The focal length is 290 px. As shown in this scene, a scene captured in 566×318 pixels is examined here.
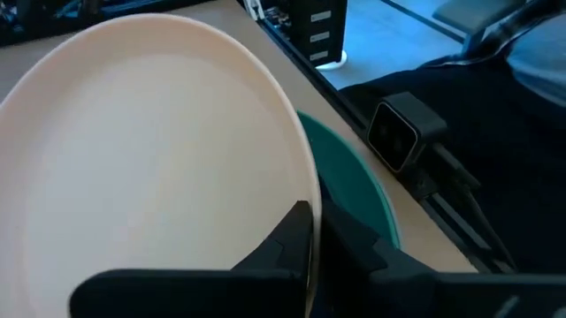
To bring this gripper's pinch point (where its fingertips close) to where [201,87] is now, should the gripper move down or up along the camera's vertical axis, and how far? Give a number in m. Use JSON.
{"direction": "up", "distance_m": 0.054}

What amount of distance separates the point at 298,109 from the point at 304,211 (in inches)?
7.75

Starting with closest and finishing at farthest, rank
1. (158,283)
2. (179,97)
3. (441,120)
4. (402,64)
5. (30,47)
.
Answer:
(158,283) → (179,97) → (441,120) → (30,47) → (402,64)

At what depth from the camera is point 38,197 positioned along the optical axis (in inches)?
5.89

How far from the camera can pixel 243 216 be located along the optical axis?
12.6 centimetres

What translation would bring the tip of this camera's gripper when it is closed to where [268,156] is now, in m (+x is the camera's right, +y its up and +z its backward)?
(-0.017, 0.021, -0.011)

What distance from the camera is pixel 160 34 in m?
0.129

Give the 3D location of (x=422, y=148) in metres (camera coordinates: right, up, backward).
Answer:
(0.094, 0.009, -0.197)

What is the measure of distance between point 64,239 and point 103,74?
0.088 m

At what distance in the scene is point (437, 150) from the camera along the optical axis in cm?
19.2

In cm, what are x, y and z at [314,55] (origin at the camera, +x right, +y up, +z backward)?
(6.2, 22.9, -61.4)

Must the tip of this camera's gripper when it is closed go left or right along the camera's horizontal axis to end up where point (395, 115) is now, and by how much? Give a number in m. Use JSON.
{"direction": "right", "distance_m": 0.068}

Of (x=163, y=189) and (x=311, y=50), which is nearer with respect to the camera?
(x=163, y=189)

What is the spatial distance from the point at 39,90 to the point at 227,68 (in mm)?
100

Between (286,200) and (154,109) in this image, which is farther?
(154,109)

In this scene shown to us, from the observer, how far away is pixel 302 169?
10.9 centimetres

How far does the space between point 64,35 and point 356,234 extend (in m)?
0.493

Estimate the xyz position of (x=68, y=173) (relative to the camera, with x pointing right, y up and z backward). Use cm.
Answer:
(-11.6, -0.6, -15.1)

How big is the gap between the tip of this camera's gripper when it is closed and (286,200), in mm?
12

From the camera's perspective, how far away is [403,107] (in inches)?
8.05

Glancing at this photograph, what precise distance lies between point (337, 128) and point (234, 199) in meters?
0.156

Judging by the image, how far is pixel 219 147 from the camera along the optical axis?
133mm

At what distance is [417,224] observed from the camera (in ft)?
0.669

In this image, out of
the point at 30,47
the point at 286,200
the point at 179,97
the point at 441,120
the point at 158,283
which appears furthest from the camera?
the point at 30,47

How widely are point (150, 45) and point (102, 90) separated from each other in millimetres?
38

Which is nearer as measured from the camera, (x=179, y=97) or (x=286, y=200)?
(x=286, y=200)

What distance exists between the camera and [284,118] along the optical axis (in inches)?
4.26
